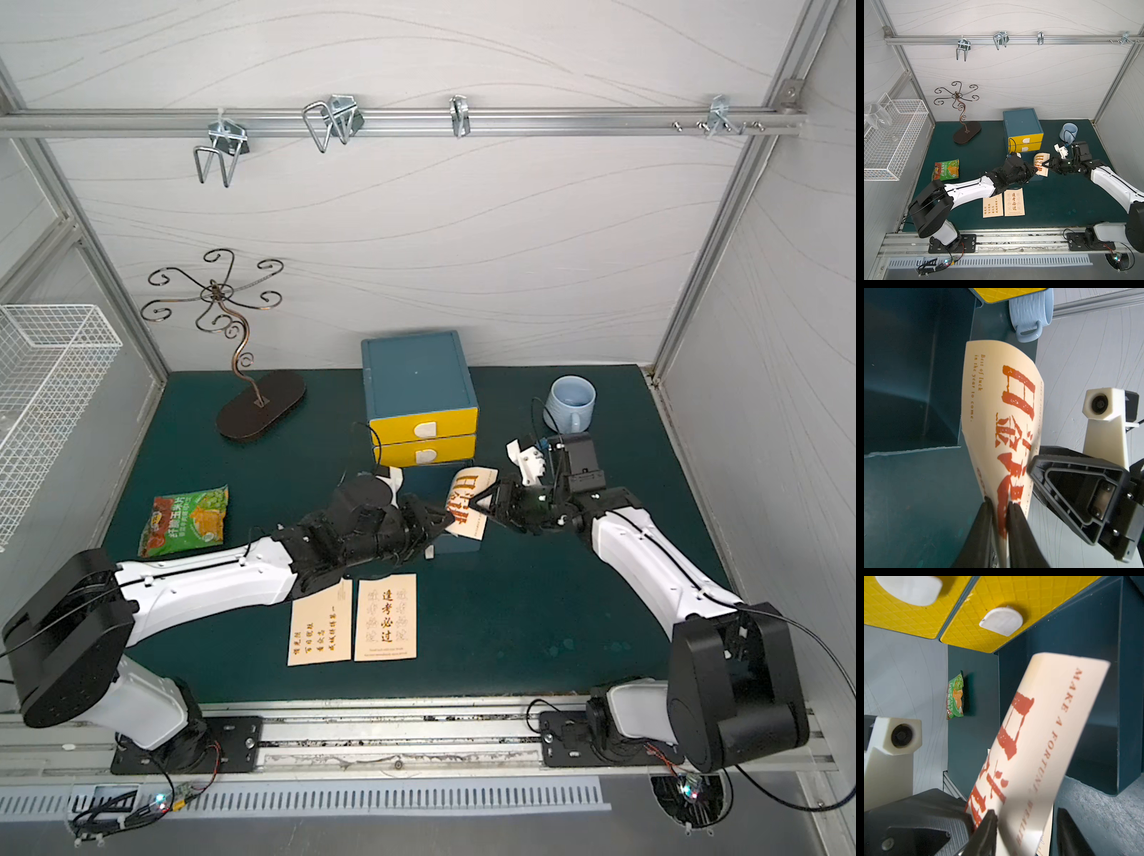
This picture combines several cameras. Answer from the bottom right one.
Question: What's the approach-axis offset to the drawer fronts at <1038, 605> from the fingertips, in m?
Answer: 0.12

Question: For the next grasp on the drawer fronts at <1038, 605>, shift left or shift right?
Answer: right

